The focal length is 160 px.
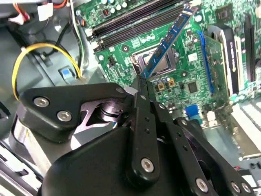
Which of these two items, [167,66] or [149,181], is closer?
[149,181]

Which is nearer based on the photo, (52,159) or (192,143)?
(52,159)

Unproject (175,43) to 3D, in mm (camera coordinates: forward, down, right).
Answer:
(248, -82, 70)

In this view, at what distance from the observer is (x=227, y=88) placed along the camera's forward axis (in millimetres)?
203

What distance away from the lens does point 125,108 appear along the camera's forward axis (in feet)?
0.385

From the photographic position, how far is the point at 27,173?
19.2 centimetres

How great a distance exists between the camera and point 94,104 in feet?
0.326

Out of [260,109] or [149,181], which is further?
[260,109]

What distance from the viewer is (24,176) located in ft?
0.632

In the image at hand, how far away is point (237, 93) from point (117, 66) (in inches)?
7.07

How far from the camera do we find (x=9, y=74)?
0.226 meters

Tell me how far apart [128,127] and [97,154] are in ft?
0.093

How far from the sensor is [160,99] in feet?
0.990

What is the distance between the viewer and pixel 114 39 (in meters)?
0.250

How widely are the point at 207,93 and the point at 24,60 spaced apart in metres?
0.317

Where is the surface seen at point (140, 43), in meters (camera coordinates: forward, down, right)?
(0.253, -0.083, 0.017)

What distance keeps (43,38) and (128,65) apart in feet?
0.493

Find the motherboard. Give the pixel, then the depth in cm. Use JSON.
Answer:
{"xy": [191, 86], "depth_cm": 28.1}
